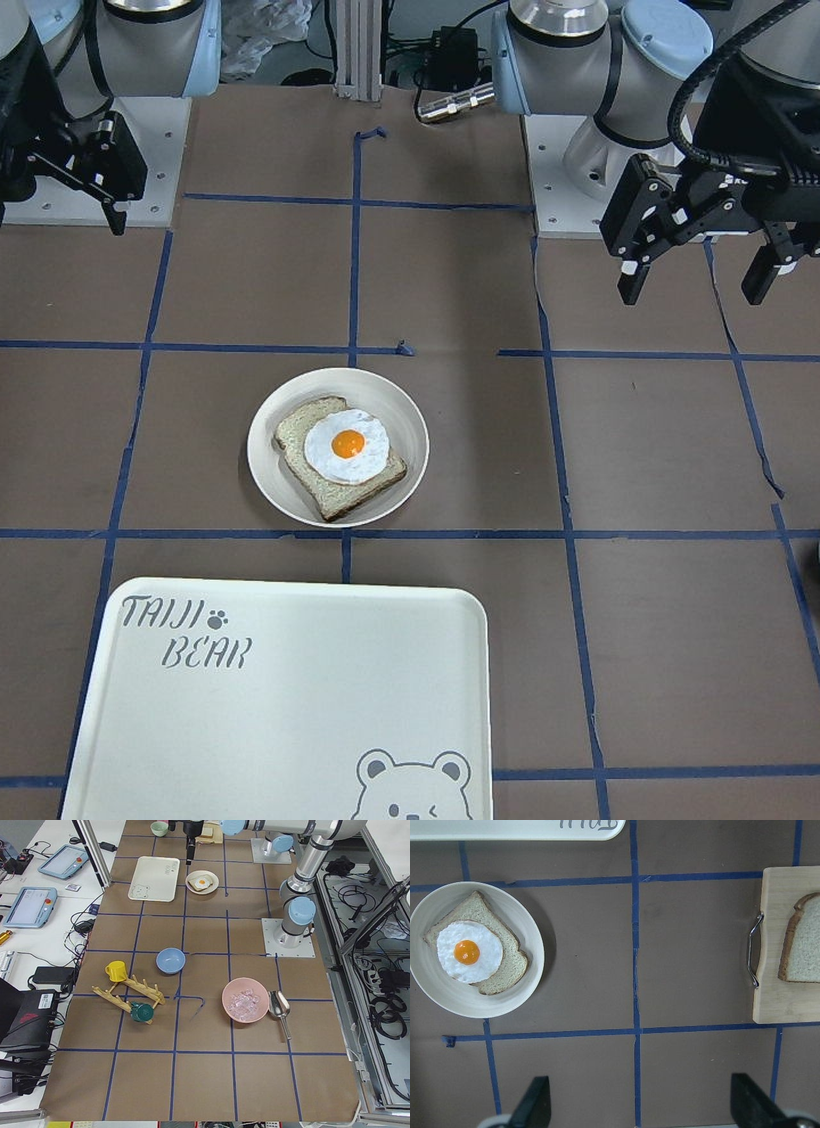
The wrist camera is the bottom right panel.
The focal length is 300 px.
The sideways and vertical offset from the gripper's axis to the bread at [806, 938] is 0.266 m right and 0.079 m up.
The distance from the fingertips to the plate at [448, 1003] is 0.392 m.
